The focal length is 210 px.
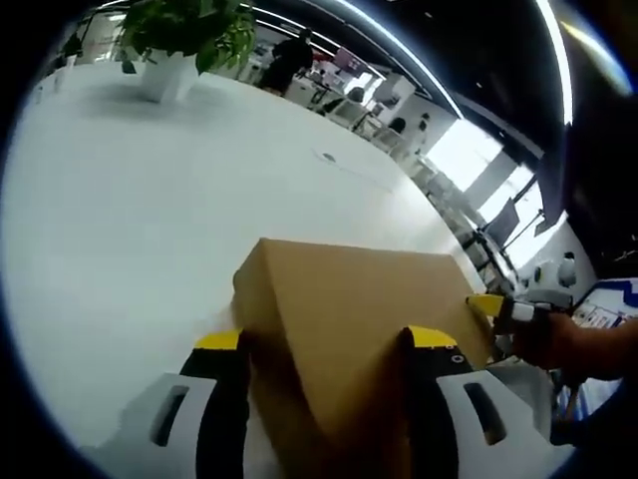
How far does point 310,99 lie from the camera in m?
2.63

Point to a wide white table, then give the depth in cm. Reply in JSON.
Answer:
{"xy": [149, 201], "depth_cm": 16.7}

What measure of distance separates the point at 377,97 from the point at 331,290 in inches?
154.71

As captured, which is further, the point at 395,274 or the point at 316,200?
the point at 316,200

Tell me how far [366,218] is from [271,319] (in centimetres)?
35.5

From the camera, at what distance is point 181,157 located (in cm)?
23.6

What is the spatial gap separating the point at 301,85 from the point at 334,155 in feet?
8.74

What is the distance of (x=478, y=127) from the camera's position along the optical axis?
378.7 cm

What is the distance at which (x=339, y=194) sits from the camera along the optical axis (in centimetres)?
42.6

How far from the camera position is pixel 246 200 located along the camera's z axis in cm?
26.0

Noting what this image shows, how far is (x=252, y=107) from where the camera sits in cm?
53.1

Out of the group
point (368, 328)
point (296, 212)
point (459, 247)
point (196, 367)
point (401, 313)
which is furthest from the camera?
point (459, 247)

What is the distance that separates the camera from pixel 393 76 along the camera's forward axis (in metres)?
4.82

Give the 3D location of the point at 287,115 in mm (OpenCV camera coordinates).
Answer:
(-139, -432, 648)

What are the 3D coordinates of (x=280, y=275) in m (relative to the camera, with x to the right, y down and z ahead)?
(-0.023, 0.019, 0.103)

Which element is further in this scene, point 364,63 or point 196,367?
point 364,63

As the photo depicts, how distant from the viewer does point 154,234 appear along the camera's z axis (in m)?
0.15

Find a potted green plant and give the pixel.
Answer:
(180, 40)

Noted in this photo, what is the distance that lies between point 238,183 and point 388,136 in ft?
10.21
